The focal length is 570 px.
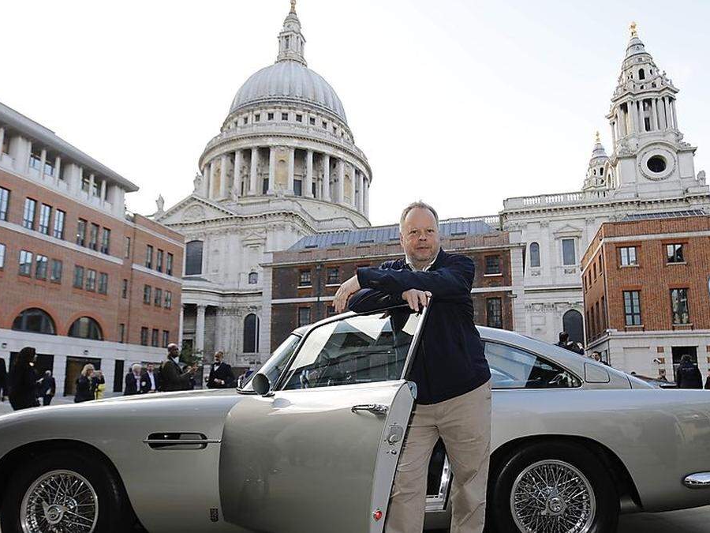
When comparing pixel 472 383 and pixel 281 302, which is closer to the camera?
pixel 472 383

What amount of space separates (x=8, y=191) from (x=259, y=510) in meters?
35.2

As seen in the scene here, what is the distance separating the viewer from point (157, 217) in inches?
2851

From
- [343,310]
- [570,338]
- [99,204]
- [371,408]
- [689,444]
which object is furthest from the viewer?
[570,338]

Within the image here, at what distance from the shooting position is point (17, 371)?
347 inches

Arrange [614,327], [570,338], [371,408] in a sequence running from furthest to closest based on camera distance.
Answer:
1. [570,338]
2. [614,327]
3. [371,408]

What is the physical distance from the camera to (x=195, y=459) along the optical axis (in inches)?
144

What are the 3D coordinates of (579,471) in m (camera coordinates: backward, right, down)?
(-3.90, 1.55, 1.42)

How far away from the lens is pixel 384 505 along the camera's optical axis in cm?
251

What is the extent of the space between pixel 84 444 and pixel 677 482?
403 centimetres

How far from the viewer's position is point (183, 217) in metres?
69.9

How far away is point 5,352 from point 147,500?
32691 mm

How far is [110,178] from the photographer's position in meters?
40.5

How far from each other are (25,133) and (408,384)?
37.9 metres

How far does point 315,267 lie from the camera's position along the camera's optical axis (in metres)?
42.7

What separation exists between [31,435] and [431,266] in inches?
115

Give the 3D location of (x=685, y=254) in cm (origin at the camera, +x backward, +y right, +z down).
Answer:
(-3102, 1831, -66)

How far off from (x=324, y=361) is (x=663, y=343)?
3340cm

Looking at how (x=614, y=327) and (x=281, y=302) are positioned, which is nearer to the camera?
(x=614, y=327)

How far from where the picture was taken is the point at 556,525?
3.85 metres

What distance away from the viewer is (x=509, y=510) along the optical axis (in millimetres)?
3871

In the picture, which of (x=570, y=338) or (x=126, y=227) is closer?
(x=126, y=227)

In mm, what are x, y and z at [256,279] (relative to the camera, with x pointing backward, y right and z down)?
(-64837, -11026, 1513)
